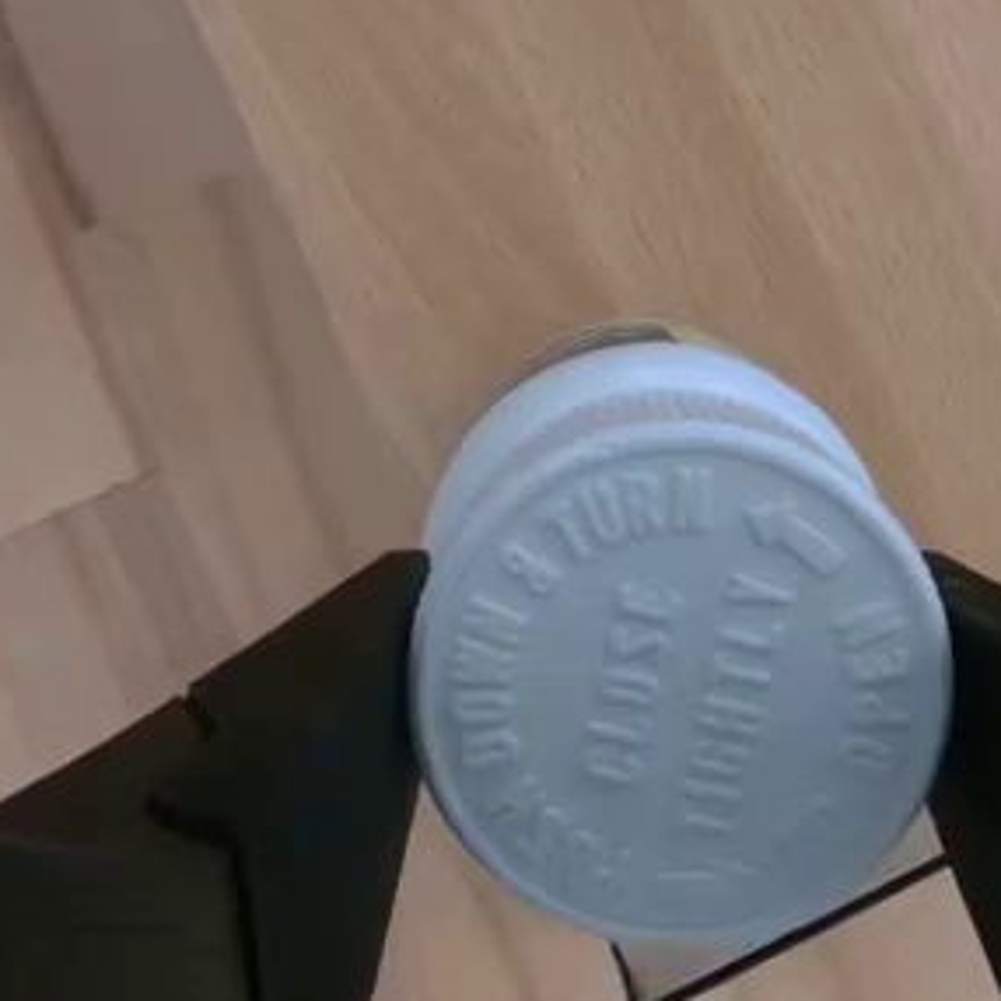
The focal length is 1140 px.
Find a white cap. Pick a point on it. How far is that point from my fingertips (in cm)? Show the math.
Where the fingertips would meet: pixel (675, 593), depth ≈ 10.9 cm
White cap: pixel (680, 642), depth ≈ 8.9 cm
Ahead = object depth - fingertip depth = 8.9 - 10.9 = -2.0 cm
Right of the fingertips ≈ -0.2 cm
Down from the fingertips ≈ 0.0 cm
Straight-line distance = √(ahead² + right² + down²) = √((-2.0)² + (-0.2)² + 0.0²) = 2.0 cm
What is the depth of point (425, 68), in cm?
19.3
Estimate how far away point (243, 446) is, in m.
0.23
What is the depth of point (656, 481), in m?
0.09
